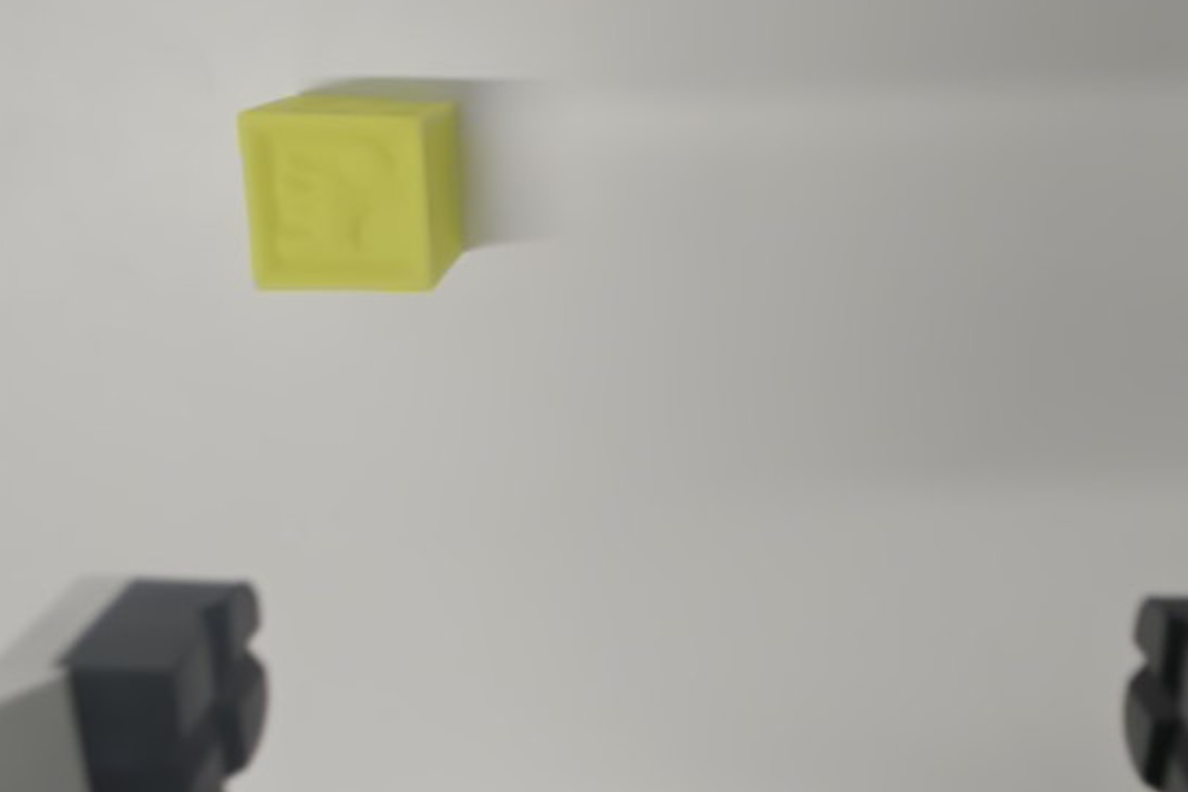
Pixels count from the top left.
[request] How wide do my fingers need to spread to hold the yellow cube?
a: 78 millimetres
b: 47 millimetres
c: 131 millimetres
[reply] a
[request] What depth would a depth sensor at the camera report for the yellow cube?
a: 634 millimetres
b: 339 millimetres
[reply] b
